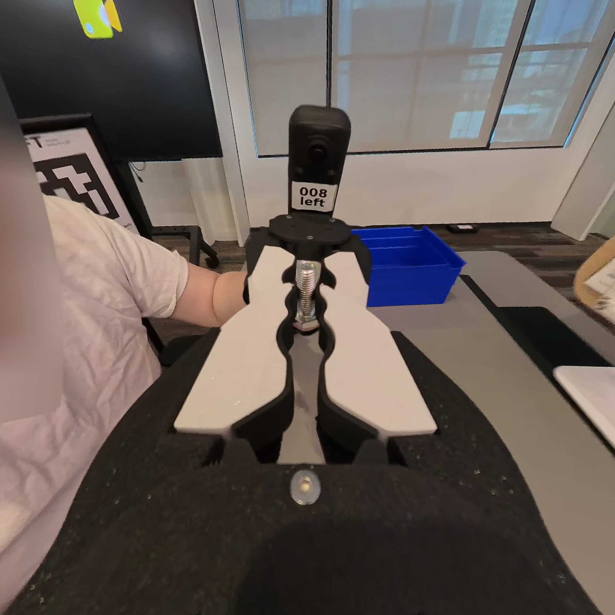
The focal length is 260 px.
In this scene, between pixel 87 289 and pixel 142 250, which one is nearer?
pixel 87 289

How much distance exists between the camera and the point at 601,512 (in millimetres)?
267

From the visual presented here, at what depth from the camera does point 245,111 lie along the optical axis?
2.371m

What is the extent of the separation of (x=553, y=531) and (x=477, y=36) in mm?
3289

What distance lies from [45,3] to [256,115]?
1.592 metres

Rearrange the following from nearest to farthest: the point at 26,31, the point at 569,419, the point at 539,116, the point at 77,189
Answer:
the point at 569,419
the point at 77,189
the point at 26,31
the point at 539,116

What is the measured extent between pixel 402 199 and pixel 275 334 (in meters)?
3.124

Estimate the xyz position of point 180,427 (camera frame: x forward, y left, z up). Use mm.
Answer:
(62, 31, -29)

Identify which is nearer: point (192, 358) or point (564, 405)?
point (192, 358)

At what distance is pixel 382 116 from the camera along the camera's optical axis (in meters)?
2.455

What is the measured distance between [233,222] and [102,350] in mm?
2675

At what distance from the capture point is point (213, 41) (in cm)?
200.2

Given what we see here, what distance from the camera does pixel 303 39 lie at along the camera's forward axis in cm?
215.7

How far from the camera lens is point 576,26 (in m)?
2.063

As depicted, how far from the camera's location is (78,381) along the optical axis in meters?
0.296

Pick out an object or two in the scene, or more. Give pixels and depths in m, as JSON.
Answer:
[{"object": "threaded steel bolt", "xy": [304, 292], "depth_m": 0.132}]

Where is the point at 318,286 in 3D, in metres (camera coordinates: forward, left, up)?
(0.122, -0.005, 0.010)

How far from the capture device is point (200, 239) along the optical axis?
5.928 ft
